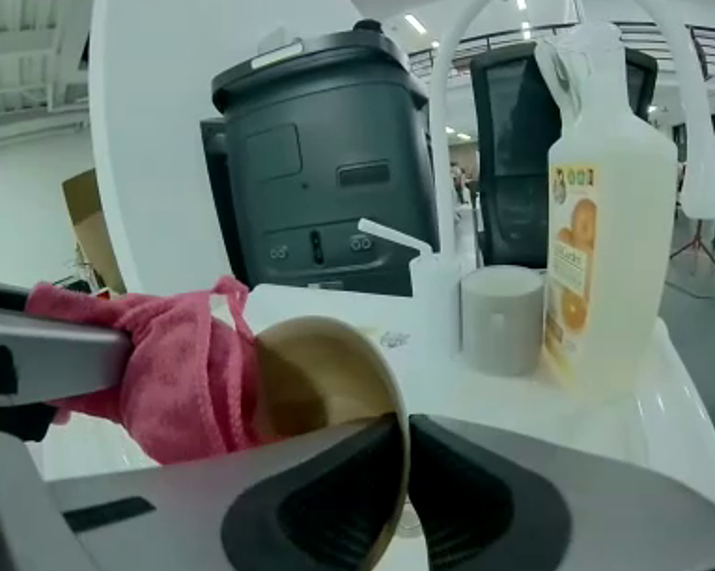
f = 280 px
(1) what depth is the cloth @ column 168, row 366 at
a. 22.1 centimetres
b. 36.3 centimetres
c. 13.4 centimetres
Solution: c
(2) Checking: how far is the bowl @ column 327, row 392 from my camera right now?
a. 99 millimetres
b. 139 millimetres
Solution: b
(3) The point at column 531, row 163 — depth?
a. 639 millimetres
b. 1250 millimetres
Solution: a
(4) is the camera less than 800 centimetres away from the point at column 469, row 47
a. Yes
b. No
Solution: a
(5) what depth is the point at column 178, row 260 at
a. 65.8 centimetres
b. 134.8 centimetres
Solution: a
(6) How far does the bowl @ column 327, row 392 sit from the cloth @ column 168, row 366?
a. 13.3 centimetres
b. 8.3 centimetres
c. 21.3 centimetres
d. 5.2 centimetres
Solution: b
